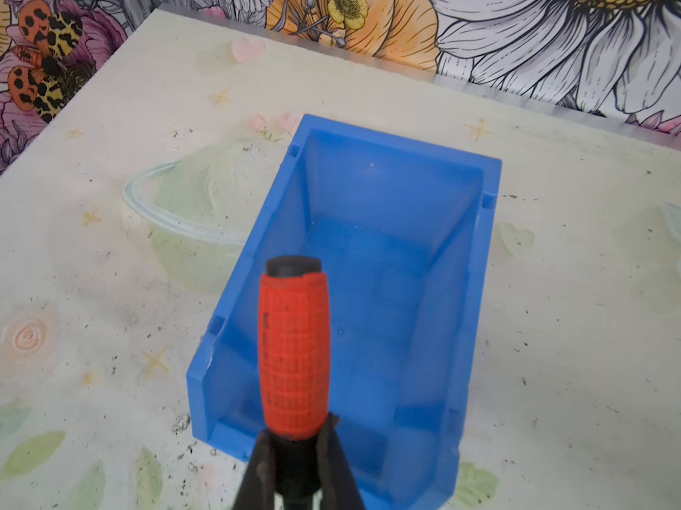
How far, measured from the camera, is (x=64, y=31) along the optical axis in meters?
0.432

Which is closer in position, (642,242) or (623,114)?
(642,242)

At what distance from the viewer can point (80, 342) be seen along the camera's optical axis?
11.33 inches

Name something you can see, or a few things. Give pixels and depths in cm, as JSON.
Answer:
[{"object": "bin", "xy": [394, 147], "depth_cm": 25.9}, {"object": "screwdriver", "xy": [295, 347], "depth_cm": 7.9}]

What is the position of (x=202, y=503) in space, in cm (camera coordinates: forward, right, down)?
(24.8, -11.3, 19.0)

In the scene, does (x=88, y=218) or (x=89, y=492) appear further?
(x=88, y=218)

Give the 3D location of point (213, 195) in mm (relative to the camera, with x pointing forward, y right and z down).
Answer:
(360, -149, -64)

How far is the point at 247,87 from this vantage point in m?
0.429

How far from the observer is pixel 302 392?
80mm

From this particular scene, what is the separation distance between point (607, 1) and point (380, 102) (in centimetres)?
22.2

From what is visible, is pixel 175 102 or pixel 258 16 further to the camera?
pixel 258 16

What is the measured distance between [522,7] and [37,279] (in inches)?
23.27

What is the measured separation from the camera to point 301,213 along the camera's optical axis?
0.302 m

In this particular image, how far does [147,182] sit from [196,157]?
0.065 metres

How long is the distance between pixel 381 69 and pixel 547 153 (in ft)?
0.725

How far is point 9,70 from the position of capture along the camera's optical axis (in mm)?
382

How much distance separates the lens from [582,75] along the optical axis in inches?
16.37

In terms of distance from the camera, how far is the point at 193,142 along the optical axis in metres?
0.390
